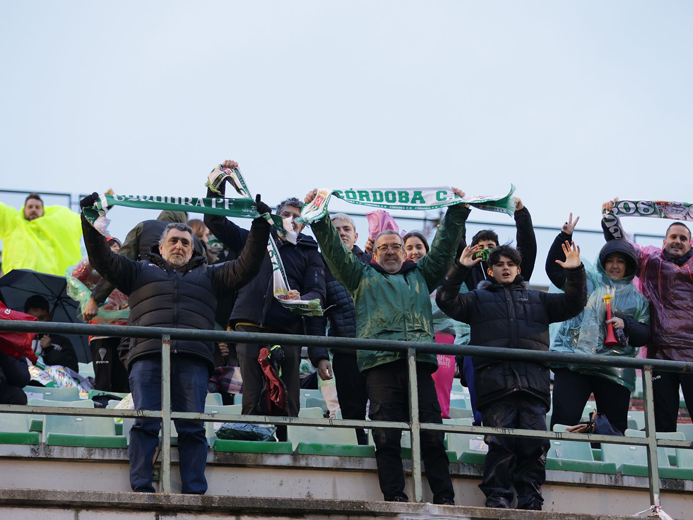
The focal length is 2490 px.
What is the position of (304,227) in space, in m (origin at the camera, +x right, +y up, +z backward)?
(-0.38, 0.29, -22.49)

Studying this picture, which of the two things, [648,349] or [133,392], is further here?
[648,349]

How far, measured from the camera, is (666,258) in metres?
20.4

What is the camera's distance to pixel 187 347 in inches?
624

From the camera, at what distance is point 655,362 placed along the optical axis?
16386 mm

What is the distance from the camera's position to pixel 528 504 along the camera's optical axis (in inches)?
627

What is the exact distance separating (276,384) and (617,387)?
2940 mm

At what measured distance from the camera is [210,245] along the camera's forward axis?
25.0m

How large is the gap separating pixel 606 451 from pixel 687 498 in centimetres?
121

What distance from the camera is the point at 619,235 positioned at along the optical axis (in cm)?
2057

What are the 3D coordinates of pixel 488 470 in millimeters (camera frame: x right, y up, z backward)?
(933, -1385, -16404)

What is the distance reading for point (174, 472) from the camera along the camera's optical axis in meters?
15.9

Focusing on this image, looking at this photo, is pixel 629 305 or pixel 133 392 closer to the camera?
pixel 133 392

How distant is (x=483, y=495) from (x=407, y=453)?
1.90ft

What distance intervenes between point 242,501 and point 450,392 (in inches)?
244

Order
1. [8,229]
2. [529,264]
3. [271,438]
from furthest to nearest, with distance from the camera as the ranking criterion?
1. [8,229]
2. [529,264]
3. [271,438]

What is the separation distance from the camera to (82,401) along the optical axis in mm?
18114

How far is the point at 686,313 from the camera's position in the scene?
65.0 feet

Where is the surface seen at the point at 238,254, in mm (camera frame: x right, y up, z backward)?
(-845, 46, -19565)

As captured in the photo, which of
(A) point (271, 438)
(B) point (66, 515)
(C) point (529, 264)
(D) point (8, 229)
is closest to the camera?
(B) point (66, 515)

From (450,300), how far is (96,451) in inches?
105

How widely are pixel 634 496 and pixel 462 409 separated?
4.50 m
